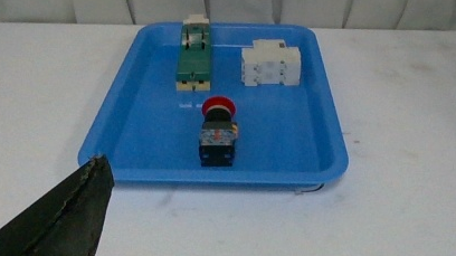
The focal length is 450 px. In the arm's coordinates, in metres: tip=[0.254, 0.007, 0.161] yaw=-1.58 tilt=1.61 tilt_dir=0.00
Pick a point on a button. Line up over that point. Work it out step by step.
Button: at (219, 130)
Spot straight below the gripper: below the image
Offset right in the image ~ -0.031 m
Offset up in the image ~ 0.299 m
Image right, in the arm's axes = (cos(yaw), sin(yaw)) = (cos(-1.58), sin(-1.58)) = (-0.009, -1.000)
Image up, in the arm's axes = (-sin(yaw), cos(yaw)) = (1.000, -0.009)
Move = offset right * image right + offset up * image up = -0.031 * (-0.009, -1.000) + 0.299 * (1.000, -0.009) = (0.299, 0.028) m
Target = tip + move = (0.254, 0.007) + (0.299, 0.028) = (0.553, 0.035) m
Distance to move = sqrt(0.299**2 + 0.028**2) = 0.300 m
Already lined up (within 0.02 m)? 0.300 >= 0.02, so no
